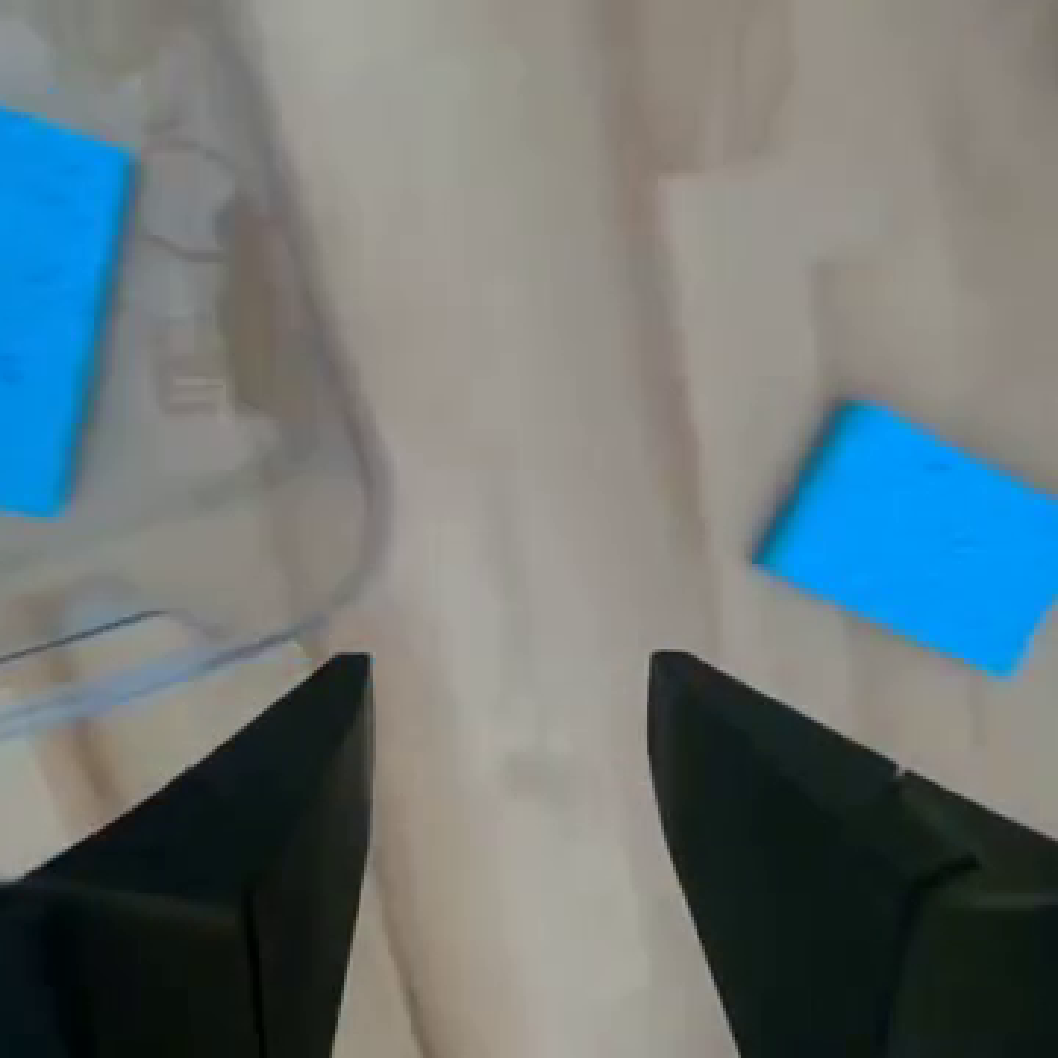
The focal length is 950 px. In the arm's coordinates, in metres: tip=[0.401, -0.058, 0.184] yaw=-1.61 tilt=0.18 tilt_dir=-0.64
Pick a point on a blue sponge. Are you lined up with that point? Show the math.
Blue sponge: at (915, 533)
Spot straight below the gripper: (401, 478)
Offset right in the image: about 0.170 m
Offset up in the image: about -0.020 m
Image right, in the arm's axes = (cos(yaw), sin(yaw)) = (cos(-1.61), sin(-1.61)) = (-0.039, -0.999)
Image up, in the arm's axes = (-sin(yaw), cos(yaw)) = (0.999, -0.039)
Move = offset right * image right + offset up * image up = 0.170 * (-0.039, -0.999) + (-0.020) * (0.999, -0.039) = (-0.027, -0.169) m
New position = tip + move = (0.401, -0.058) + (-0.027, -0.169) = (0.374, -0.227) m
Distance to move = sqrt((-0.027)^2 + (-0.169)^2) = 0.171 m
Lined up (within 0.02 m)? 0.171 >= 0.02, so no
